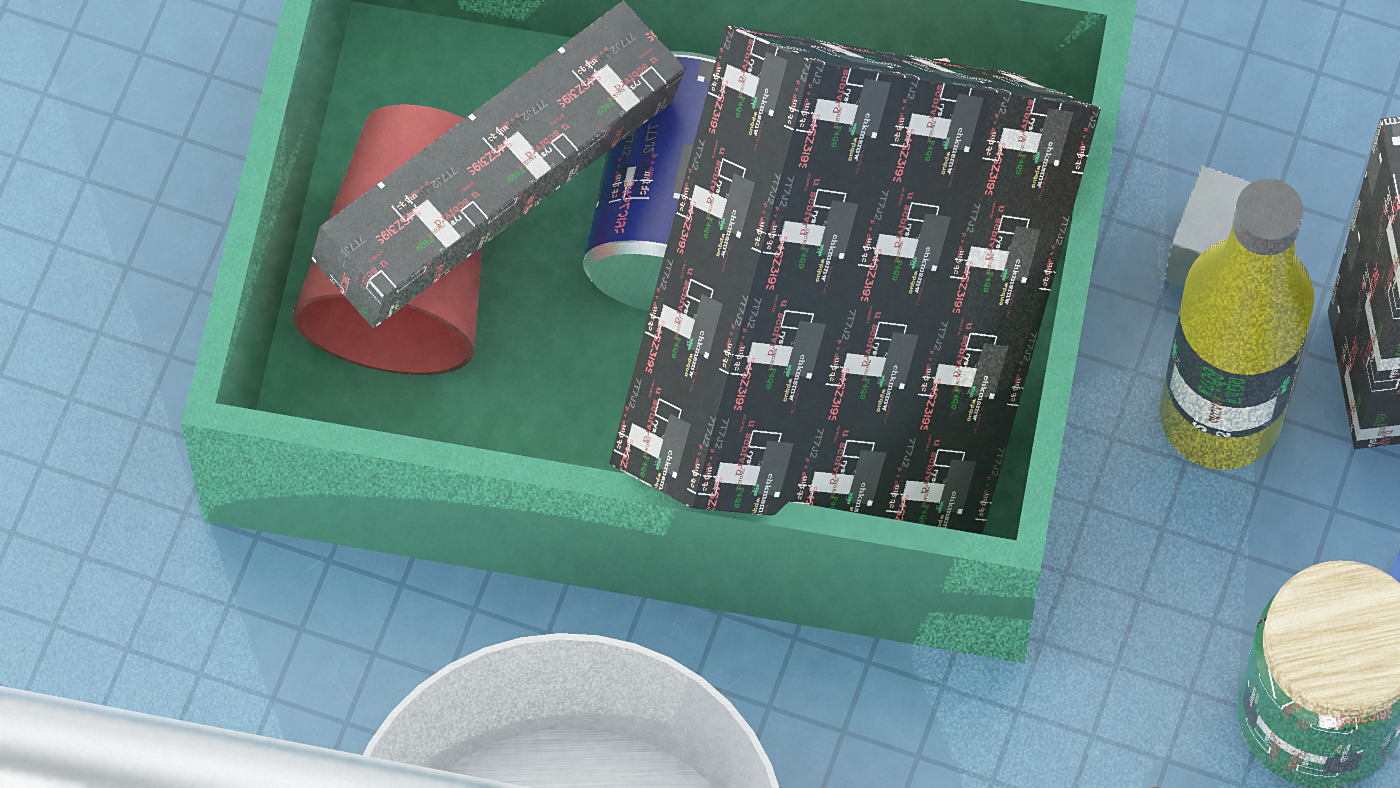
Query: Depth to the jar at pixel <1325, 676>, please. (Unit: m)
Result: About 2.4 m
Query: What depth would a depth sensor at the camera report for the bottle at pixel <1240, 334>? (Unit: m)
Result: About 2.4 m
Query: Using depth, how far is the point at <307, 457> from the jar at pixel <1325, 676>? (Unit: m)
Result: About 0.5 m
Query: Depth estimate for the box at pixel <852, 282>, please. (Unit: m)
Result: About 2.4 m
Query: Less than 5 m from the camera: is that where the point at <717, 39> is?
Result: Yes
